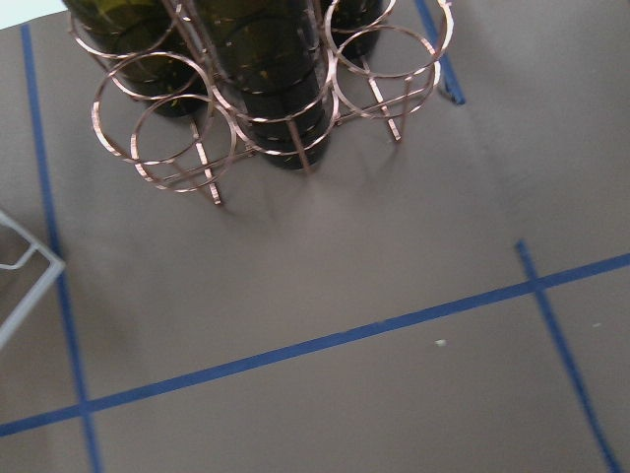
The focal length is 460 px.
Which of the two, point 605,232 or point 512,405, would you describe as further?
point 605,232

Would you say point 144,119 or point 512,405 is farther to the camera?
point 144,119

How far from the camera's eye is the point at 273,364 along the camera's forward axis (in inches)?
15.13

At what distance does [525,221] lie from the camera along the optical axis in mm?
396

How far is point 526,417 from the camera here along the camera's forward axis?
1.185ft

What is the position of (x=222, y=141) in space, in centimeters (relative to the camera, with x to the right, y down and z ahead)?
(-8.7, -9.2, 43.3)

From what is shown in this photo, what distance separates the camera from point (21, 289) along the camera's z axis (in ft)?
1.359

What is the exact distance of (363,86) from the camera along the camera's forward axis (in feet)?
1.427

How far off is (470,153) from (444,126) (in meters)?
0.034

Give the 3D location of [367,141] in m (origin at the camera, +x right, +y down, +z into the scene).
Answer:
(0.048, -0.090, 0.423)

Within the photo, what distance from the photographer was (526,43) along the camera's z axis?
0.434 metres

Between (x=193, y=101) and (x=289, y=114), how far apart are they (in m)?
0.134

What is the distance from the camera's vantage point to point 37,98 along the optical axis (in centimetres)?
45.8

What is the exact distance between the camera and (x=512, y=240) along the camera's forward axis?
0.393 m

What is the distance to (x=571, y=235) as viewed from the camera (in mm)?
390

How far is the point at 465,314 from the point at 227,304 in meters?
0.202

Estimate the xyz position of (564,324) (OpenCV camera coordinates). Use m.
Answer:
(0.204, 0.070, 0.375)

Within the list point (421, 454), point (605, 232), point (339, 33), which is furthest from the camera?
point (339, 33)

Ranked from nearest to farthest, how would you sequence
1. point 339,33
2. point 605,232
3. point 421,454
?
point 421,454, point 605,232, point 339,33

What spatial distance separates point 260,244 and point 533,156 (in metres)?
0.256

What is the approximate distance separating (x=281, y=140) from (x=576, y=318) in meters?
0.283

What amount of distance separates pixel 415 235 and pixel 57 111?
0.368 metres

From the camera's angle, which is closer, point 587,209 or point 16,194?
point 587,209
